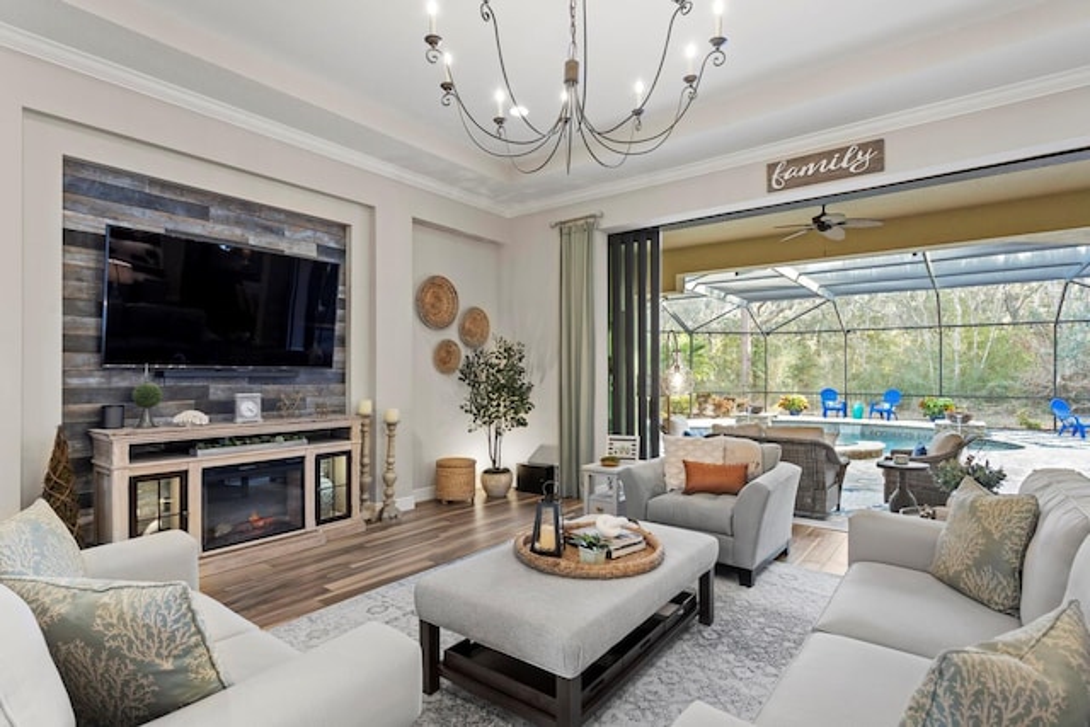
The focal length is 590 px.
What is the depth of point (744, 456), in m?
3.92
